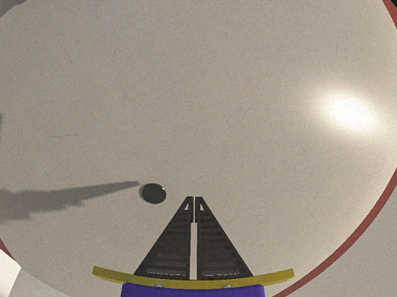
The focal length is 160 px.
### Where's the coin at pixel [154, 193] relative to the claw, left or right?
Left.

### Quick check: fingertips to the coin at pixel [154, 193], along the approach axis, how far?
Roughly 2.1 cm.

